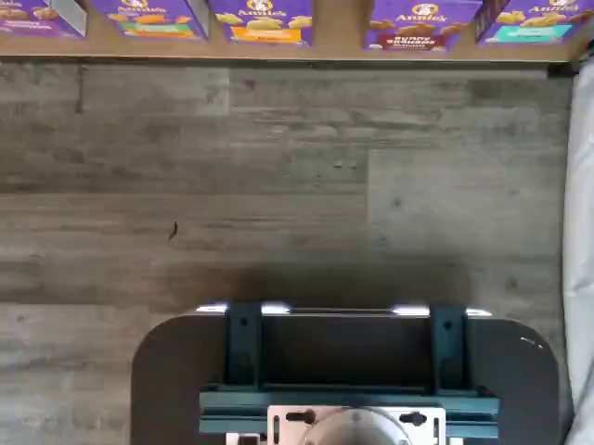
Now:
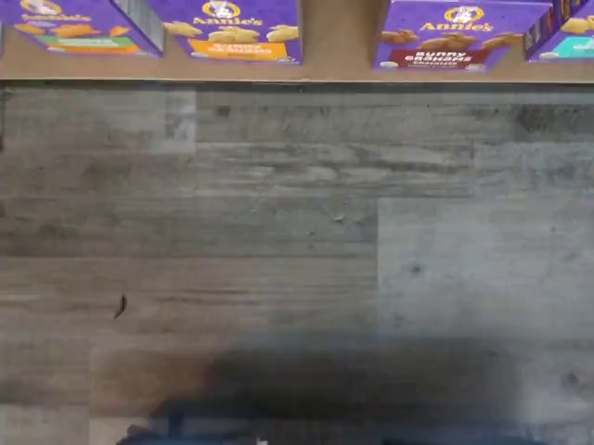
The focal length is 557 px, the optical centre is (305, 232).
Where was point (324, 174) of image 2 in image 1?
[327, 131]
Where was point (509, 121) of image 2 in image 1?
[466, 91]
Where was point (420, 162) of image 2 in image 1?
[400, 122]
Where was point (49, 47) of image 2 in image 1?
[126, 32]
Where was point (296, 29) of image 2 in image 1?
[310, 19]
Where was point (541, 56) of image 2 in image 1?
[487, 40]
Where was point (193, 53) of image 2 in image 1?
[232, 37]
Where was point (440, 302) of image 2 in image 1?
[414, 227]
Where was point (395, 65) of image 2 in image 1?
[380, 47]
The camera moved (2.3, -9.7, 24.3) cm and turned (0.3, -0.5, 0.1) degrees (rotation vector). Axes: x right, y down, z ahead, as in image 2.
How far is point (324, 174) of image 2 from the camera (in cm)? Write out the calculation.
In image 1: (327, 131)
Lens distortion: small
Without the rotation = (327, 131) rotated by (-0.3, 0.5, -0.1) degrees = (332, 134)
Shift in y = 134 − 174 = -40 px
Pixels from centre = 134 − 232 = -98 px
Depth = (focal length × move down − pixels from centre × move ahead) / shift = (557 × (-9.7) − (-98) × 24.3) / (-40) = (-5402.9 − (-2381.4)) / (-40) = -3021.5 / (-40) = 75.5 cm
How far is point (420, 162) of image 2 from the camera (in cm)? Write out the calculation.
In image 1: (400, 122)
Lens distortion: small
Without the rotation = (400, 122) rotated by (-0.3, 0.5, -0.1) degrees = (405, 125)
Shift in y = 125 − 162 = -37 px
Pixels from centre = 125 − 232 = -107 px
Depth = (focal length × move down − pixels from centre × move ahead) / shift = (557 × (-9.7) − (-107) × 24.3) / (-37) = (-5402.9 − (-2600.1)) / (-37) = -2802.8 / (-37) = 75.8 cm
